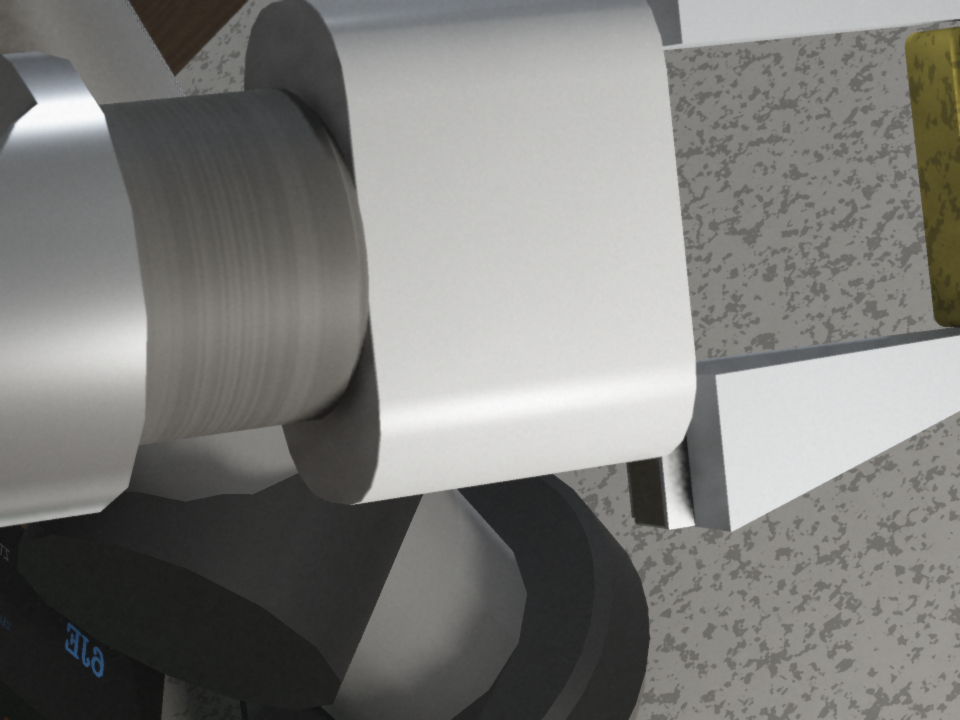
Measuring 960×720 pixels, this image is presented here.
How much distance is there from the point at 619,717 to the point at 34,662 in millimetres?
183

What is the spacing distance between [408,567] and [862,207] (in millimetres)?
219

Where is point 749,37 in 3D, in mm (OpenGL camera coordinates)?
(47, 56, -552)

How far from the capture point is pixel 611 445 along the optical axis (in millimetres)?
542

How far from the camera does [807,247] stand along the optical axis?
3.385 feet

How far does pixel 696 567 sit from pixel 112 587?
0.199 meters

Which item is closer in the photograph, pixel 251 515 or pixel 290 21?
pixel 290 21

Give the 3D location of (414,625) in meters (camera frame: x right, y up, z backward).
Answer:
(-0.019, -0.076, -0.916)

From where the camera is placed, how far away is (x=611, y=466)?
1019 millimetres

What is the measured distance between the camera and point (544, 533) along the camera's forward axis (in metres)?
0.970

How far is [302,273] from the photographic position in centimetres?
50.6

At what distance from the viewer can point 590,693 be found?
0.938 m

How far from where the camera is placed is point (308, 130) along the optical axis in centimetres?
51.6

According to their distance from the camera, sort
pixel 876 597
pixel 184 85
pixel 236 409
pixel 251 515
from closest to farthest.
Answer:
pixel 236 409
pixel 251 515
pixel 876 597
pixel 184 85

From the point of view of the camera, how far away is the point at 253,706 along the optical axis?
3.234ft

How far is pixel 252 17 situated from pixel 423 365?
720 millimetres

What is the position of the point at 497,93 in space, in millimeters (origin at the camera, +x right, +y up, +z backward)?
(3, 44, -525)

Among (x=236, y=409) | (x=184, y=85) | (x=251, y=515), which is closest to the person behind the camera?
(x=236, y=409)

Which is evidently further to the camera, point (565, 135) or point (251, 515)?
point (251, 515)

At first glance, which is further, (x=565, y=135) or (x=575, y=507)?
(x=575, y=507)

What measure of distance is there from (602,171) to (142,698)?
0.542 meters

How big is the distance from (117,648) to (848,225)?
0.279 meters

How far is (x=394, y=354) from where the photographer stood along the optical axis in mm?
518
